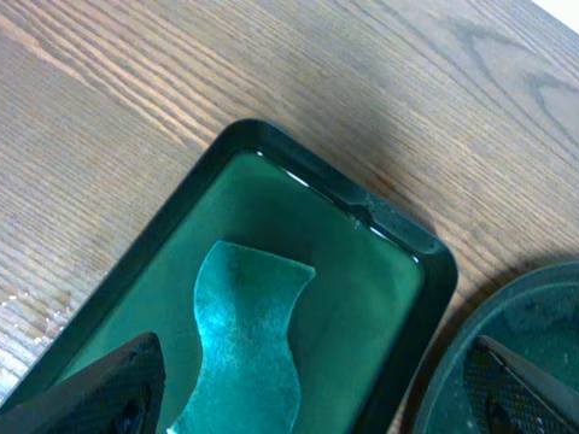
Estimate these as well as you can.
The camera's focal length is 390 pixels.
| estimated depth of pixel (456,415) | 27.1 cm |
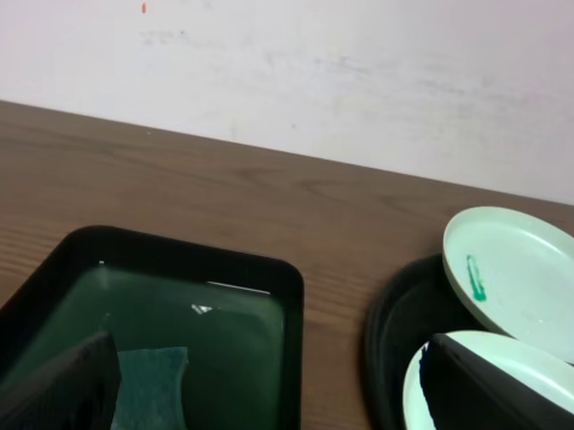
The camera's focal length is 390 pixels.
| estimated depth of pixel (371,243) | 44.7 cm |
